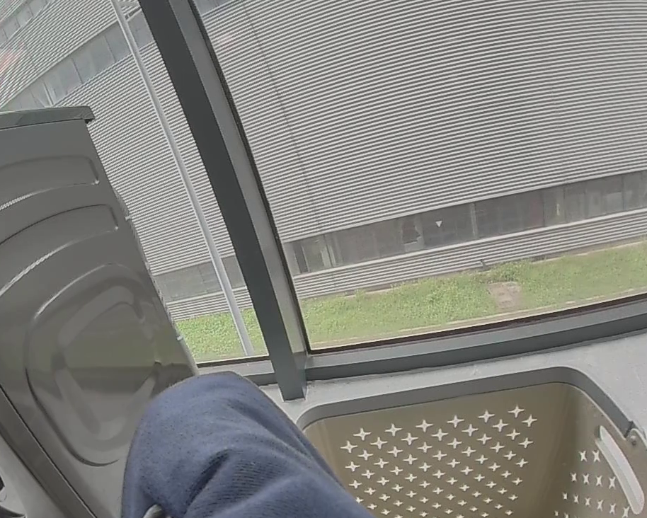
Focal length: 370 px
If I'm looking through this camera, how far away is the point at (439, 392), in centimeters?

44.7 centimeters.

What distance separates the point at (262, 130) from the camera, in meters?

0.921 meters.

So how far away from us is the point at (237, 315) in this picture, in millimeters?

1088 millimeters.

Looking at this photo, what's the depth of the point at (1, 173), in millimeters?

327 millimeters.

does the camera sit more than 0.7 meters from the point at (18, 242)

Nope.

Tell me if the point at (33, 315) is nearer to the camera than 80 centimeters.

Yep.

